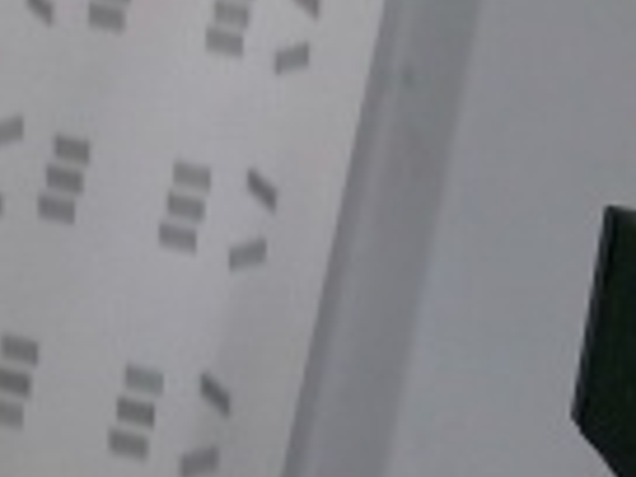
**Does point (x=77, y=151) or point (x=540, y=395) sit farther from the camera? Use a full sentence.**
Checking point (x=77, y=151) against point (x=540, y=395), the farther from the camera turns out to be point (x=540, y=395).

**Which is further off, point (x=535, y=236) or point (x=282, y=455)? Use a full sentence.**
As for point (x=535, y=236) and point (x=282, y=455), the farther away is point (x=535, y=236).

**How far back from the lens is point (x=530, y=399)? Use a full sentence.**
Along the camera's viewing axis, point (x=530, y=399) is 235 mm out.

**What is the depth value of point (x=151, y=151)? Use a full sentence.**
The camera depth at point (x=151, y=151) is 205 mm.

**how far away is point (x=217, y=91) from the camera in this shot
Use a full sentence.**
From the lens, point (x=217, y=91) is about 209 mm away.

